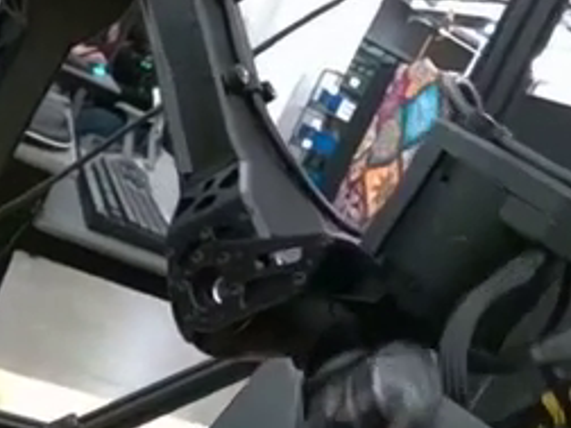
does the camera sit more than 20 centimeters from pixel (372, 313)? yes
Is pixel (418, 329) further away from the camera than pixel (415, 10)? no
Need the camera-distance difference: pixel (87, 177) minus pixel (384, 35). -320.1 centimeters
